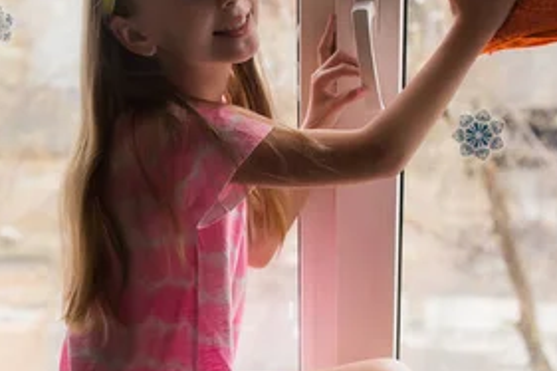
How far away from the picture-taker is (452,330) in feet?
4.01

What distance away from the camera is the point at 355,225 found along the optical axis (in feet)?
3.94

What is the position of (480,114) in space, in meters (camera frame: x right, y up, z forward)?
(0.21, 0.07, 1.15)

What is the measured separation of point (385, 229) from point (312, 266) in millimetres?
96

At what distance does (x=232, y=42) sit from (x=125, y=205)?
0.58 ft

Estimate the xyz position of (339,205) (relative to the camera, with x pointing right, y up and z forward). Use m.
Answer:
(0.07, -0.02, 1.20)

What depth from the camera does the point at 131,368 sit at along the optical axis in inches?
41.8

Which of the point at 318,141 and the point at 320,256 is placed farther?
the point at 320,256

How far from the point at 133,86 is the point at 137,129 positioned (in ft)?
0.15

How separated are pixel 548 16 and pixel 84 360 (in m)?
0.54

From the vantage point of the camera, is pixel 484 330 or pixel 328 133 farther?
pixel 484 330

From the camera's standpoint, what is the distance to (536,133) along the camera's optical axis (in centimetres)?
114

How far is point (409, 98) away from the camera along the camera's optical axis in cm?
98

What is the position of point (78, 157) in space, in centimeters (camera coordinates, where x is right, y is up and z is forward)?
(-19, 3, 105)

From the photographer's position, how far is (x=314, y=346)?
1.26 meters

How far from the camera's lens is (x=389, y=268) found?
47.4 inches

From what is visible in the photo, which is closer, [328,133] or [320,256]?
[328,133]

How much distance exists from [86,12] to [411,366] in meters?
0.53

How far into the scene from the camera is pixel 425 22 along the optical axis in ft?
3.77

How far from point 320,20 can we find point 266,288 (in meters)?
0.31

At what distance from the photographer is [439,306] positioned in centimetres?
122
